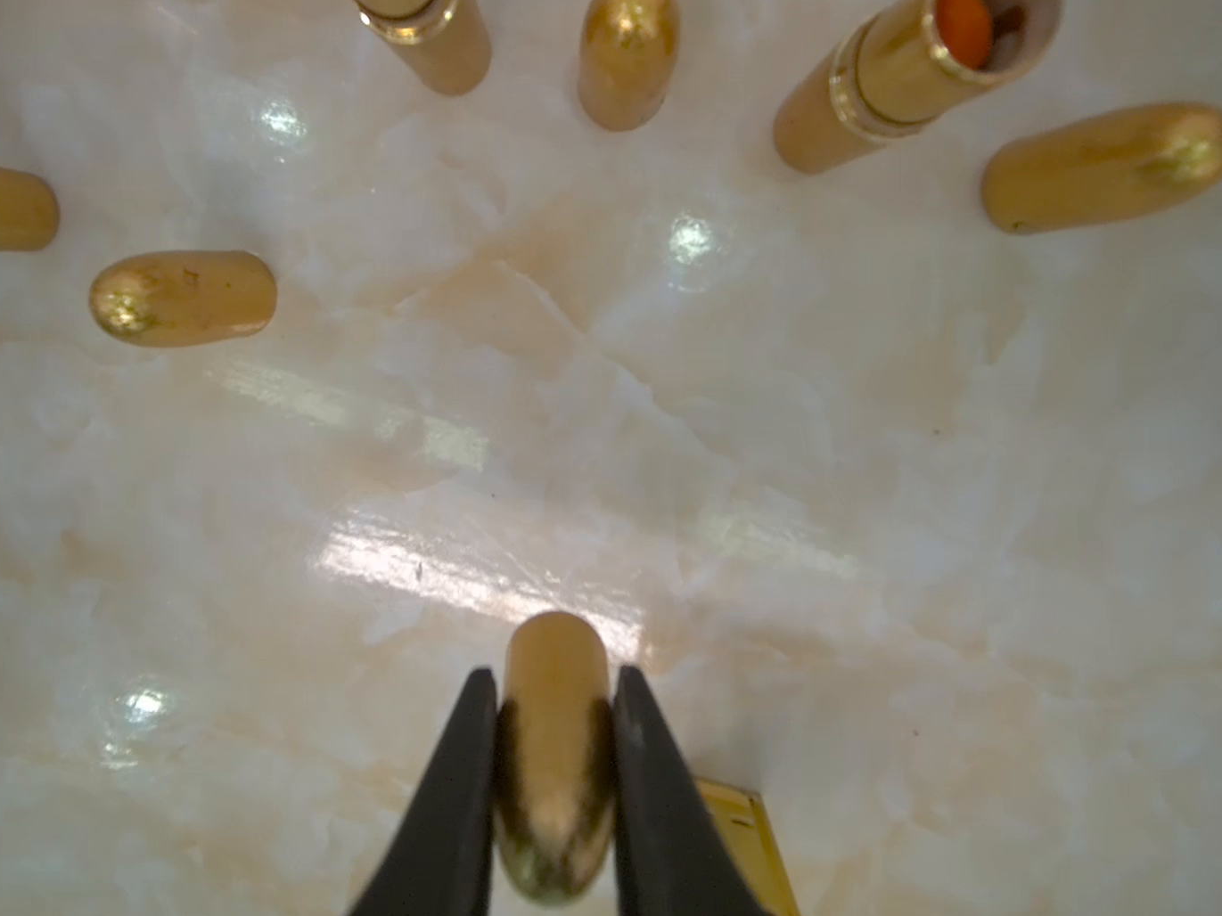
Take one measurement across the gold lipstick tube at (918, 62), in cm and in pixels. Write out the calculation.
Physical size: about 1.6 cm
Opposite edges: (878, 13), (953, 106)
Apparent size = sqrt((953 - 878)^2 + (106 - 13)^2) = 119 px
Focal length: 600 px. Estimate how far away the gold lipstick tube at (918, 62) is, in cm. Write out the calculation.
Depth = focal length * physical size / apparent size = 600 * 1.6 / 119 = 8.1 cm
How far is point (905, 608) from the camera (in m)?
0.143
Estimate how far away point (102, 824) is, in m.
0.165
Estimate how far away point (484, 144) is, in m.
0.136
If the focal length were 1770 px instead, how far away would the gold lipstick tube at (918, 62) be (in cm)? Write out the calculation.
Depth = focal length * physical size / apparent size = 1770 * 1.6 / 119 = 23.8 cm
